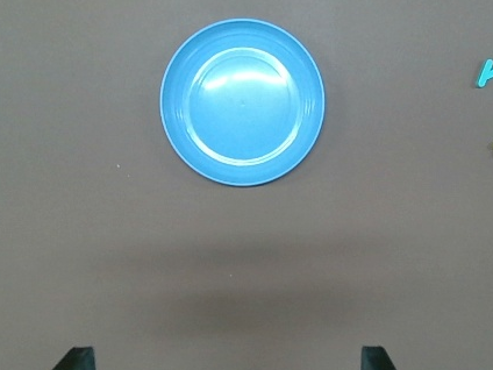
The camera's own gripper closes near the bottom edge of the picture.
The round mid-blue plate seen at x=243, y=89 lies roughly 43.0 cm from the fingertips.
